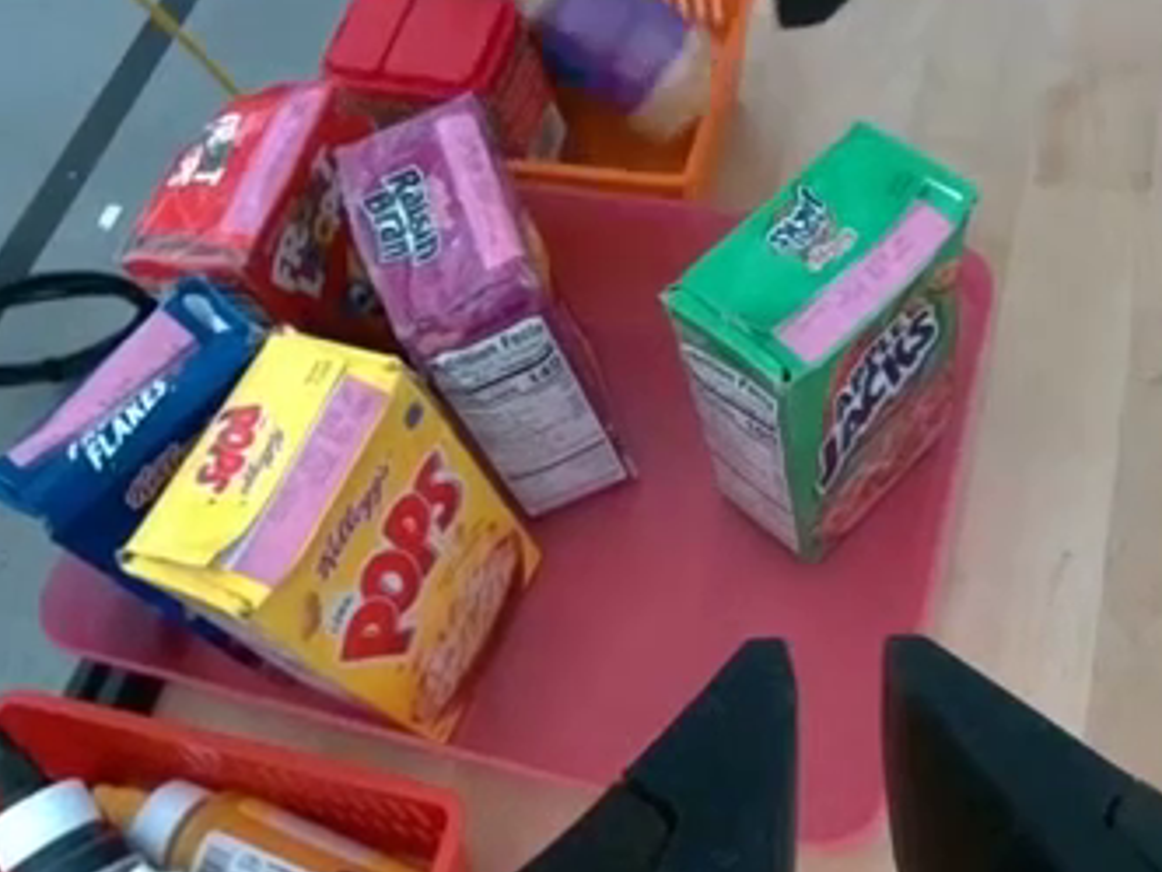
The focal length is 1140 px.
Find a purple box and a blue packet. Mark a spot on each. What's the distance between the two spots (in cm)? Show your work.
Purple box: pixel (467, 292), depth ≈ 28.6 cm
Blue packet: pixel (106, 439), depth ≈ 27.4 cm
Offset in the image plane ≈ 9.3 cm
Depth offset = 28.6 - 27.4 = 1.2 cm
Total distance = √(offset in the image plane² + depth offset²) = √(9.3² + 1.2²) = 9.4 cm
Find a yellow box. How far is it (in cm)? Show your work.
Pixel: (334, 520)
Edges: (274, 659), (432, 399)
Span in pixels = √((432 - 274)² + (659 - 399)²) = 304 px
Real span ≈ 7.5 cm
Distance = focal length × real span / span in pixels = 1140 × 7.5 / 304 = 28.1 cm
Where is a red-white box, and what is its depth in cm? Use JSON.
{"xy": [232, 187], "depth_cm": 31.1}
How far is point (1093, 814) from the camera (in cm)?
6.9
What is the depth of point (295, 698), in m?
0.37
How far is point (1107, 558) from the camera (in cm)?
36.2
